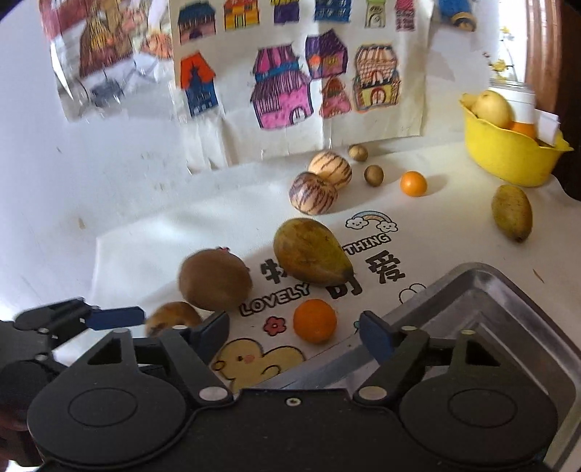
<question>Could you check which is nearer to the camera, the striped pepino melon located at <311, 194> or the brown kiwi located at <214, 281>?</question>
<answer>The brown kiwi</answer>
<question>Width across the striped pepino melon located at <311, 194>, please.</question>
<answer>Approx. 47 millimeters</answer>
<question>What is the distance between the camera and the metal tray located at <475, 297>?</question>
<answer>Approx. 200 millimeters</answer>
